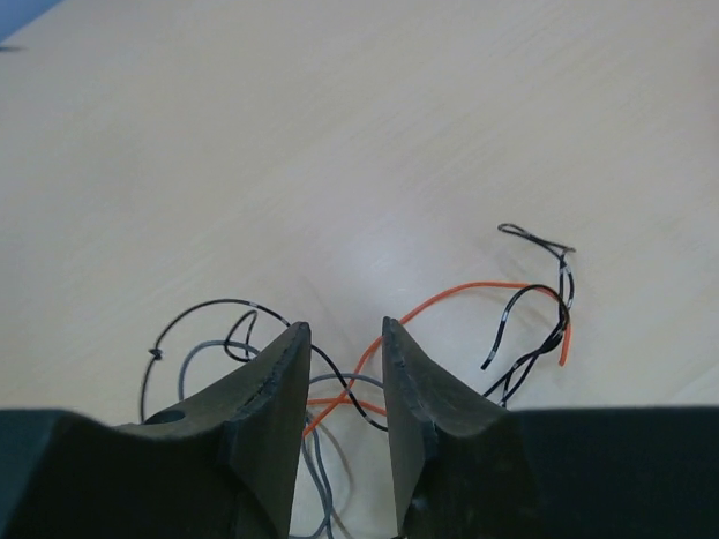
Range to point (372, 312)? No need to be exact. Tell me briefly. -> The distance between the lens and point (372, 312) is 21 cm.
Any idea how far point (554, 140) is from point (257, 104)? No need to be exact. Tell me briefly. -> Taking depth into account, point (554, 140) and point (257, 104) are 17 cm apart.
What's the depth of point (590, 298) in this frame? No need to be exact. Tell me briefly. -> The range from the camera to point (590, 298) is 19 cm.
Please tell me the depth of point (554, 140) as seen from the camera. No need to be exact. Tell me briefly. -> Looking through the camera, point (554, 140) is about 22 cm away.
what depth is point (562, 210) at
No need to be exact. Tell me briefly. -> In this image, the depth of point (562, 210) is roughly 20 cm.
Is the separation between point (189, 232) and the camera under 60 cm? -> Yes.
